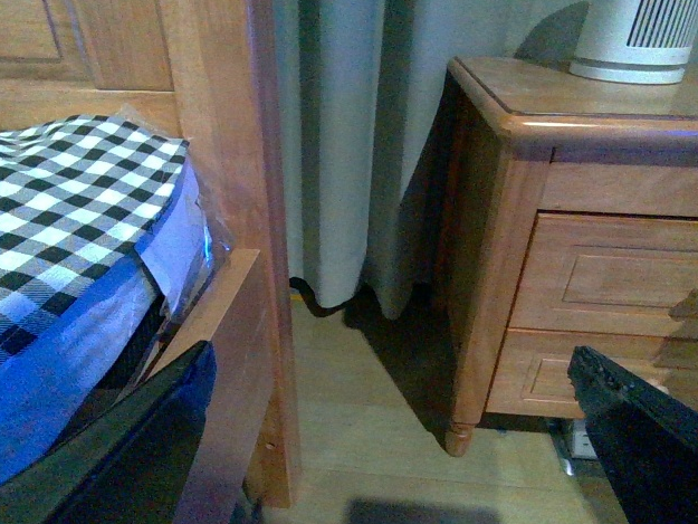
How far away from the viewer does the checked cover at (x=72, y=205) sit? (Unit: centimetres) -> Roughly 24.3 centimetres
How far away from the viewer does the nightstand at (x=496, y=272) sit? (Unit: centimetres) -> Roughly 45.9 centimetres
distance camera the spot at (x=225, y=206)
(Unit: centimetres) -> Roughly 35.4 centimetres
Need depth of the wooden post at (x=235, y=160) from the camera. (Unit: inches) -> Roughly 13.2 inches
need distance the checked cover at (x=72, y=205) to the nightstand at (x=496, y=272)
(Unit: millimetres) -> Roughly 375 millimetres
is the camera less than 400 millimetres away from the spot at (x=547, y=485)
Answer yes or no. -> No
